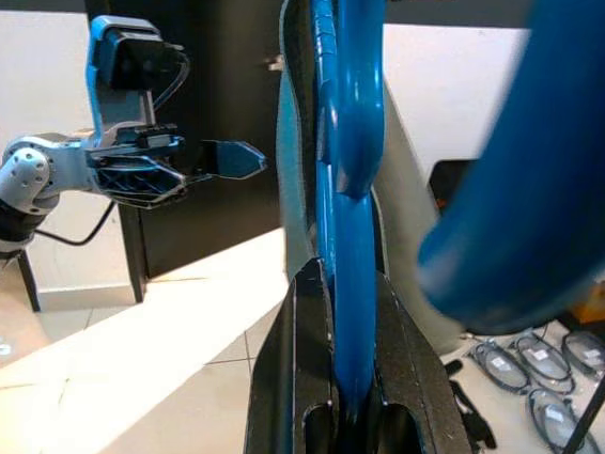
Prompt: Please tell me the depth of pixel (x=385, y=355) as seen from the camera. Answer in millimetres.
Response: 74 millimeters

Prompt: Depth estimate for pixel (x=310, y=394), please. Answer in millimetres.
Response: 64 millimeters

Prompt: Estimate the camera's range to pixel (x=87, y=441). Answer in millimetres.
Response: 1060 millimeters

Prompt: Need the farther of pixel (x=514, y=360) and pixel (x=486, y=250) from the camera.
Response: pixel (x=514, y=360)

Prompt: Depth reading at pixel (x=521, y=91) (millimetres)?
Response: 67 millimeters

